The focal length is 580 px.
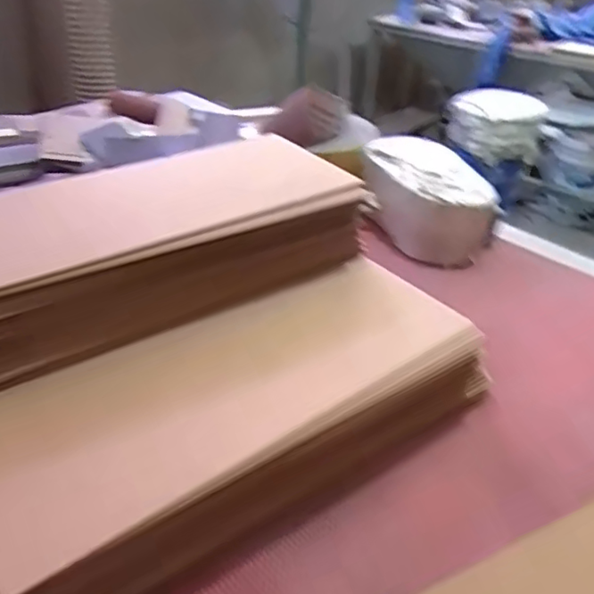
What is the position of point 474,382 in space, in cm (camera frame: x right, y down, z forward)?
(20.7, 10.0, 68.6)

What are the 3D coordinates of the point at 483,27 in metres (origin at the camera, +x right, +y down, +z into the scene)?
(0.802, -1.162, 2.539)

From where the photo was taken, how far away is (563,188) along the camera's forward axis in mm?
2392

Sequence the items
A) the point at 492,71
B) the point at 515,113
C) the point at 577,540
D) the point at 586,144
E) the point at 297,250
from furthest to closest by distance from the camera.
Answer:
1. the point at 492,71
2. the point at 586,144
3. the point at 515,113
4. the point at 297,250
5. the point at 577,540

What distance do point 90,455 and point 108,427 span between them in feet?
0.097

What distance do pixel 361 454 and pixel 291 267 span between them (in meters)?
0.239

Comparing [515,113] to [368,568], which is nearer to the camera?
[368,568]

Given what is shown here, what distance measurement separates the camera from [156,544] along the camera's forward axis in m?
0.459

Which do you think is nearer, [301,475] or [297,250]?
[301,475]

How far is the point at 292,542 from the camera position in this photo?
55.5cm

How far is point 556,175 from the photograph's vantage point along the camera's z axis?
237.5 centimetres

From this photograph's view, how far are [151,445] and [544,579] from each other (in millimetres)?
345

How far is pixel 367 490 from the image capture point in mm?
610

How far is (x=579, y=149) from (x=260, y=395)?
7.112 ft

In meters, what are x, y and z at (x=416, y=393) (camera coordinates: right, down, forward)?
(0.128, 0.104, 0.624)

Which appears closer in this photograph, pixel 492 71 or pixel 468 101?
pixel 468 101

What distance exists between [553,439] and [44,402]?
0.573 m

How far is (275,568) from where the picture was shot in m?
0.541

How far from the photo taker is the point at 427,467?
0.654 m

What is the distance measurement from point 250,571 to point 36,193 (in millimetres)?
497

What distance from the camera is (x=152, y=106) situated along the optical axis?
1.175 metres

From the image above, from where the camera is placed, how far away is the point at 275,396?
57.7 cm

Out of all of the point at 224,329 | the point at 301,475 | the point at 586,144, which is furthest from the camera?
the point at 586,144
